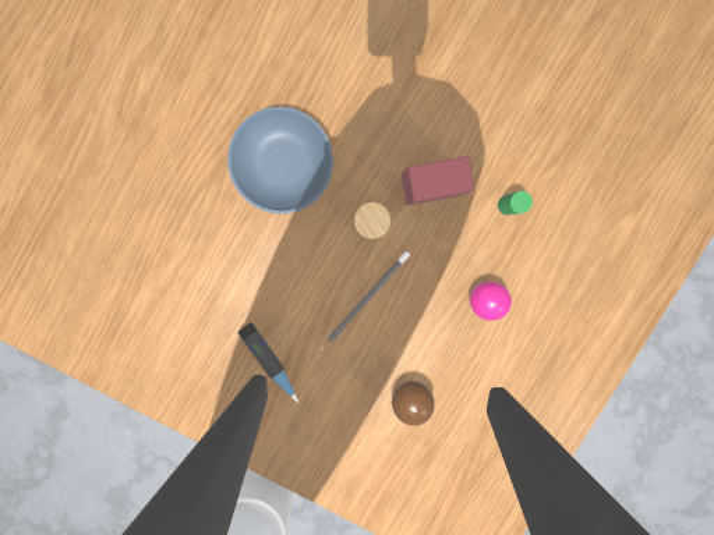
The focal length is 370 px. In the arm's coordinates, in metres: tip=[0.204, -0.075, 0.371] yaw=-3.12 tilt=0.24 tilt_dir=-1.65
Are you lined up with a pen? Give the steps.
Pen: at (367, 298)
Where the gripper would land: (355, 282)
Error right in the picture ≈ 0.014 m
Error up in the picture ≈ -0.016 m
Picture right, in the arm's axes = (cos(yaw), sin(yaw)) = (cos(-3.12), sin(-3.12)) = (-1.000, -0.022)
Picture up, in the arm's axes = (-sin(yaw), cos(yaw)) = (0.022, -1.000)
Move = error right * picture right + error up * picture up = 0.014 * (-1.000, -0.022) + (-0.016) * (0.022, -1.000) = (-0.014, 0.016) m
Target = tip + move = (0.204, -0.075) + (-0.014, 0.016) = (0.190, -0.059) m
Length of the move = sqrt((-0.014)^2 + 0.016^2) = 0.021 m
Lined up (within 0.02 m)? 0.021 >= 0.02, so no
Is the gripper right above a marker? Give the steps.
Marker: at (265, 357)
Where the gripper would land: (355, 282)
Error right in the picture ≈ -0.095 m
Error up in the picture ≈ -0.084 m
Picture right, in the arm's axes = (cos(yaw), sin(yaw)) = (cos(-3.12), sin(-3.12)) = (-1.000, -0.022)
Picture up, in the arm's axes = (-sin(yaw), cos(yaw)) = (0.022, -1.000)
Move = error right * picture right + error up * picture up = -0.095 * (-1.000, -0.022) + (-0.084) * (0.022, -1.000) = (0.093, 0.086) m
Target = tip + move = (0.204, -0.075) + (0.093, 0.086) = (0.297, 0.011) m
Length of the move = sqrt(0.093^2 + 0.086^2) = 0.127 m
Lined up (within 0.02 m)? 0.127 >= 0.02, so no
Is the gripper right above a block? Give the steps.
Block: at (437, 180)
Where the gripper would land: (355, 282)
Error right in the picture ≈ 0.073 m
Error up in the picture ≈ 0.110 m
Picture right, in the arm's axes = (cos(yaw), sin(yaw)) = (cos(-3.12), sin(-3.12)) = (-1.000, -0.022)
Picture up, in the arm's axes = (-sin(yaw), cos(yaw)) = (0.022, -1.000)
Move = error right * picture right + error up * picture up = 0.073 * (-1.000, -0.022) + 0.110 * (0.022, -1.000) = (-0.071, -0.112) m
Target = tip + move = (0.204, -0.075) + (-0.071, -0.112) = (0.133, -0.187) m
Length of the move = sqrt((-0.071)^2 + (-0.112)^2) = 0.133 m
Lined up (within 0.02 m)? 0.133 >= 0.02, so no
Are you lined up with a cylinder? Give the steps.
Cylinder: at (371, 220)
Where the gripper would land: (355, 282)
Error right in the picture ≈ 0.012 m
Error up in the picture ≈ 0.069 m
Picture right, in the arm's axes = (cos(yaw), sin(yaw)) = (cos(-3.12), sin(-3.12)) = (-1.000, -0.022)
Picture up, in the arm's axes = (-sin(yaw), cos(yaw)) = (0.022, -1.000)
Move = error right * picture right + error up * picture up = 0.012 * (-1.000, -0.022) + 0.069 * (0.022, -1.000) = (-0.010, -0.069) m
Target = tip + move = (0.204, -0.075) + (-0.010, -0.069) = (0.194, -0.144) m
Length of the move = sqrt((-0.010)^2 + (-0.069)^2) = 0.070 m
Lined up (within 0.02 m)? 0.070 >= 0.02, so no
